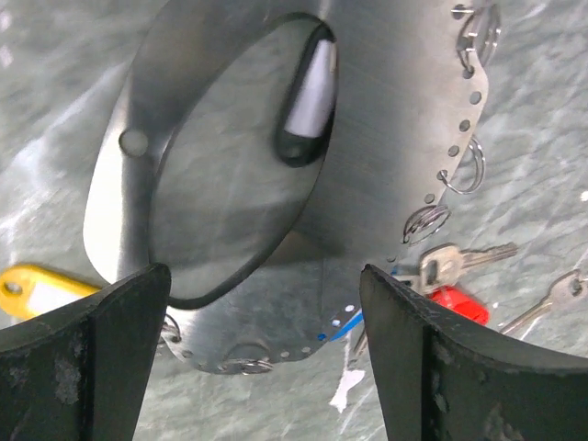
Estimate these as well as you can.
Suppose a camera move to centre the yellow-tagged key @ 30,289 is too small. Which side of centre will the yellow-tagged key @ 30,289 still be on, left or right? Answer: left
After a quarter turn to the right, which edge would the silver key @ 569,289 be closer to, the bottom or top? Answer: bottom
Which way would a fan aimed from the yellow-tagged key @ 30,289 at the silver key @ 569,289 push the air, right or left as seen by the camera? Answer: right
